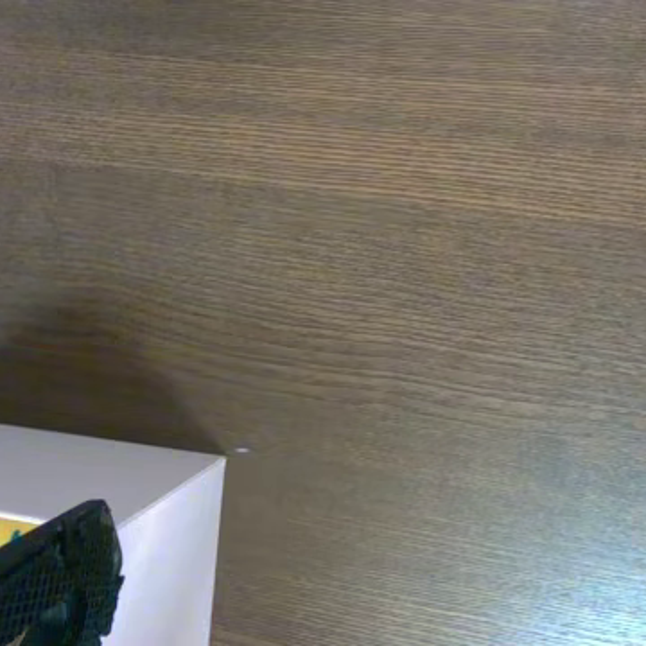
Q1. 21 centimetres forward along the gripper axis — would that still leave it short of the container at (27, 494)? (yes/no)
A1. No.

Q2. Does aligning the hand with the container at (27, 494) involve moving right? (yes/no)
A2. No.

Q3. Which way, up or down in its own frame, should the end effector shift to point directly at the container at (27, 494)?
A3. Down.

